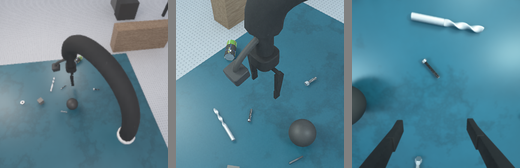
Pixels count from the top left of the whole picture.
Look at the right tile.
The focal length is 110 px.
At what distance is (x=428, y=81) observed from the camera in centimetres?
18.5

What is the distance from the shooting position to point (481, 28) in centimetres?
15.8

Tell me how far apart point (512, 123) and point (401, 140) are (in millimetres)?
224

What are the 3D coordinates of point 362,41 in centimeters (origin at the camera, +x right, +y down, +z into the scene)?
(-11.6, -6.7, 16.6)

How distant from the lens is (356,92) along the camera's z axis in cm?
15.4

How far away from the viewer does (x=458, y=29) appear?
165 mm

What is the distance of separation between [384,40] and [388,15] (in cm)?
3.6

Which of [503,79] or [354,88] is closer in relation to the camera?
[354,88]

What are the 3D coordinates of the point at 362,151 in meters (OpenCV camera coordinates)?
(-0.152, 0.138, 0.217)

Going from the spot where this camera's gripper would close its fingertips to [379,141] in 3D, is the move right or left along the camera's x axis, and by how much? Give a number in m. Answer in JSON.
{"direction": "left", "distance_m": 0.114}

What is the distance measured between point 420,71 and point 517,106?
0.632 feet

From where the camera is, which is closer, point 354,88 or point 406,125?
point 354,88

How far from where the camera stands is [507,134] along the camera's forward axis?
0.22 metres

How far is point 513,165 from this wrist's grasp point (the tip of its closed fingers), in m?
0.25

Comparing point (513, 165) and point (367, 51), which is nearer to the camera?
point (367, 51)

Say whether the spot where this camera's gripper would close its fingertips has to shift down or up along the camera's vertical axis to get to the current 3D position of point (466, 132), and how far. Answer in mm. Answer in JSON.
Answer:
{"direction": "down", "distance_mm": 48}

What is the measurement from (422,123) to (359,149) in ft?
0.46

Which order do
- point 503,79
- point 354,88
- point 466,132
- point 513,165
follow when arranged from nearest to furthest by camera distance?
1. point 354,88
2. point 503,79
3. point 466,132
4. point 513,165

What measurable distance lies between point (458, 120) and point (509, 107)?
0.329ft

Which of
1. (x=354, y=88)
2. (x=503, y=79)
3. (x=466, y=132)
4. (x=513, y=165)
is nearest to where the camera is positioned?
(x=354, y=88)

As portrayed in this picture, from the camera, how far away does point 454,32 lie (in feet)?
0.55

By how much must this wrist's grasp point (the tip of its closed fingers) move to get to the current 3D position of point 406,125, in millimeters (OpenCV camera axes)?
(-57, 32, 80)

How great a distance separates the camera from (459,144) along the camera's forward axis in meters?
0.22

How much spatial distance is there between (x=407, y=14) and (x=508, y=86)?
8.15 inches

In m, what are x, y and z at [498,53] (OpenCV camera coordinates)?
(0.104, -0.051, 0.175)

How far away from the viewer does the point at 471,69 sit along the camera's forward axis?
181mm

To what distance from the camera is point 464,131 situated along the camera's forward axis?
0.694ft
